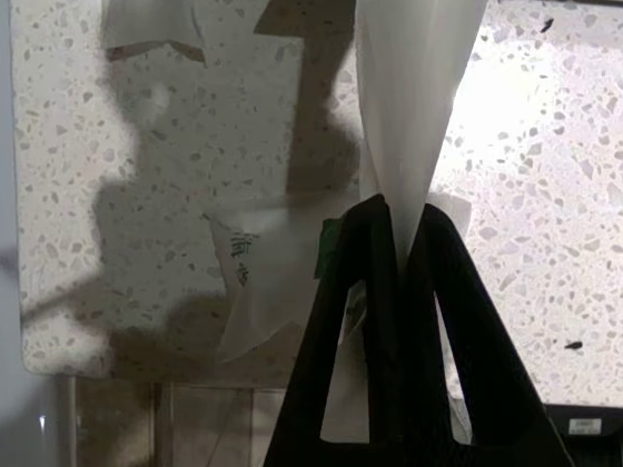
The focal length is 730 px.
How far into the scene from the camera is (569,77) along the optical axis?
25.6 centimetres

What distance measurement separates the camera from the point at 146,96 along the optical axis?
0.27 meters

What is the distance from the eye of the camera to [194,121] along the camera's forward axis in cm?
26.7

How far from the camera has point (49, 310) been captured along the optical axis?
0.933 feet

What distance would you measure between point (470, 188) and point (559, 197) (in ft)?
0.11

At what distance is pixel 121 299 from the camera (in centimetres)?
28.1

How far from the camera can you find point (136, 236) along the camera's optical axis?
10.88 inches

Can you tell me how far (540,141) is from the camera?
0.854ft

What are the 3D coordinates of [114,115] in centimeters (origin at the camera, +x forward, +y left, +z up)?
(26.9, 7.2, 4.3)

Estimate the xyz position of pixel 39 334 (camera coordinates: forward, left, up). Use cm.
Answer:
(28.6, 10.7, -4.0)

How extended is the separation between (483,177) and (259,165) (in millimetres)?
82

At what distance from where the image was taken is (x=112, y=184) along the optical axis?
0.897ft

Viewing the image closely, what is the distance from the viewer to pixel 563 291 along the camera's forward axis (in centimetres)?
26.9

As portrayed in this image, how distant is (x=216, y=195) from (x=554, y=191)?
12.5cm

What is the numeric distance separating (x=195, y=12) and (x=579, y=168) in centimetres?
14.9

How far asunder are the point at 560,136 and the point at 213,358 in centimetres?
15.5

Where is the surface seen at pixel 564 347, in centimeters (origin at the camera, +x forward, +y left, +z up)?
(27.2, -9.7, -4.4)
